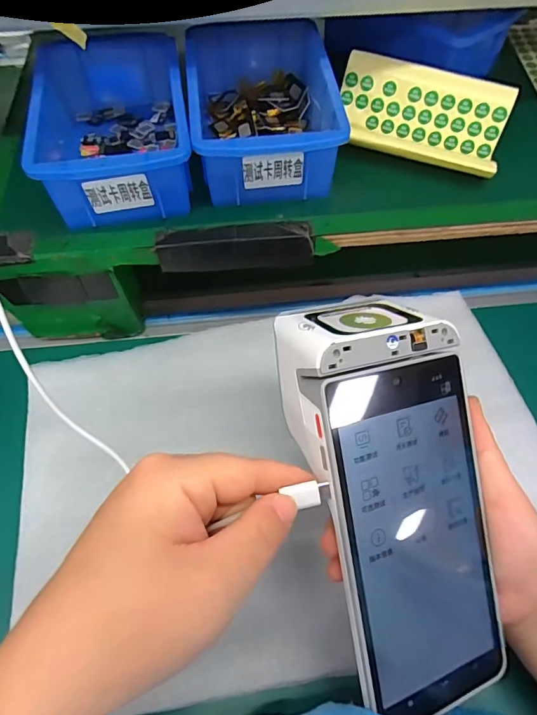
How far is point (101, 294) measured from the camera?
33.6 cm

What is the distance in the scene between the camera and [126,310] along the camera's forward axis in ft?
1.179

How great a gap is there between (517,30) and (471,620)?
510 mm

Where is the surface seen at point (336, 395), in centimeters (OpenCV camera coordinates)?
(3.0, 1.7, 19.6)

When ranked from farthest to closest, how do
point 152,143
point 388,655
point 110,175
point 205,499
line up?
point 152,143 → point 110,175 → point 388,655 → point 205,499

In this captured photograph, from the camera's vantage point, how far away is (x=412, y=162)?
0.329 m

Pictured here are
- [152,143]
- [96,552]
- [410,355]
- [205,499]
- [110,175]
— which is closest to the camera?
[96,552]

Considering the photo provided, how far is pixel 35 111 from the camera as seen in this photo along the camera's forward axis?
27.9 cm

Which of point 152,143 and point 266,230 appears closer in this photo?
point 266,230

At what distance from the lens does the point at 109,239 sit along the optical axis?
1.000 ft

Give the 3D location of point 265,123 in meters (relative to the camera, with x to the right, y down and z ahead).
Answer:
(-0.002, -0.178, 0.339)

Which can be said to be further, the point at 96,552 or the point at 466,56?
the point at 466,56

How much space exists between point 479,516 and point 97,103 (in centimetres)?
40.0

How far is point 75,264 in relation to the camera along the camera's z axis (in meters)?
0.299

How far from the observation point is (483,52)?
356mm

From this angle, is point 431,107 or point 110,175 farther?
point 431,107

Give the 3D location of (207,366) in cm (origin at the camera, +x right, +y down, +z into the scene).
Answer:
(-5.0, 0.8, 36.7)

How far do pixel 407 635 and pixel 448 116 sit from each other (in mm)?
338

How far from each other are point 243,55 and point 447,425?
0.320 metres

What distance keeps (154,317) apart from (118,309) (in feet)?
0.153

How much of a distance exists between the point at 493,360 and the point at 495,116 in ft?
0.600

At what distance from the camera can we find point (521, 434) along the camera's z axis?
1.118 feet

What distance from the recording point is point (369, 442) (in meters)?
0.202
